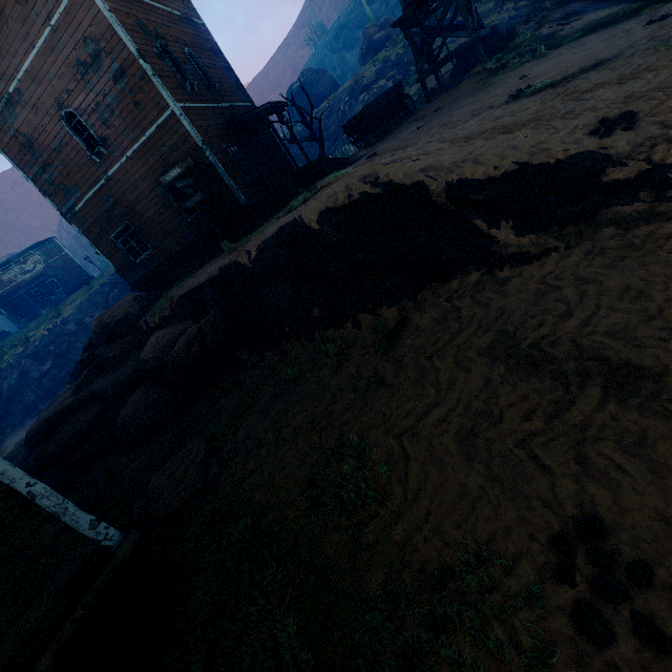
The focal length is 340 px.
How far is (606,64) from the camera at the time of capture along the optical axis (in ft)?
27.1

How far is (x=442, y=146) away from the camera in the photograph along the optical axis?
8305 millimetres

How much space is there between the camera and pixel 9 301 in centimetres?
4191

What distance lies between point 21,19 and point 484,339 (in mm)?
18135

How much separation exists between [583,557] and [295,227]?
26.3 feet

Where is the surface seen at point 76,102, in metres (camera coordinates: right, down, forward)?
(-9.81, -8.82, 12.69)

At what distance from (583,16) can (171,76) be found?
16.6m

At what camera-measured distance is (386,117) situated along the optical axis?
16.2m

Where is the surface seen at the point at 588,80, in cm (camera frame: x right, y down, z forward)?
(597, -604, 794)

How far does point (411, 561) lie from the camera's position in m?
2.96

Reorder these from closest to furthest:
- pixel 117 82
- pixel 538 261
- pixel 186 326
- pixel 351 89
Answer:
1. pixel 538 261
2. pixel 186 326
3. pixel 117 82
4. pixel 351 89

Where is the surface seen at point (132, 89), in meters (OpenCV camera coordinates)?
(-7.34, -8.90, 12.14)

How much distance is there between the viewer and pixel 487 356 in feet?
14.4

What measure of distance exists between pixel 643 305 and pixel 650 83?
5.72m

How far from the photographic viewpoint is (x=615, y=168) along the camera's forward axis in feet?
16.4

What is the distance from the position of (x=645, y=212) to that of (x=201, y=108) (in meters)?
15.2

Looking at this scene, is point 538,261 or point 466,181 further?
point 466,181

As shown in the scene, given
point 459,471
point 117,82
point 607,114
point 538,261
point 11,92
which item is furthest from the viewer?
point 11,92

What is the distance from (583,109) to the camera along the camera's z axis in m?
6.69

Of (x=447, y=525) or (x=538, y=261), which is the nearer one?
(x=447, y=525)

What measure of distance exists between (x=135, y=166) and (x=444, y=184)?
13087 millimetres

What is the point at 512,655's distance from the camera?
217 centimetres

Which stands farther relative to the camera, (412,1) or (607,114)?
(412,1)
